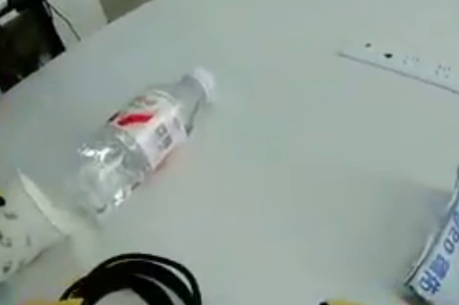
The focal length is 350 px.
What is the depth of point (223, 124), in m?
0.34
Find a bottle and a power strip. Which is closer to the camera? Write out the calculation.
Bottle: pixel (151, 127), depth ≈ 28.9 cm
Power strip: pixel (373, 53), depth ≈ 37.1 cm
Compare the depths: 28.9 < 37.1
Closer to the camera: bottle
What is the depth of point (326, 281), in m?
0.20
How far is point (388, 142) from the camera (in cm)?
27.1
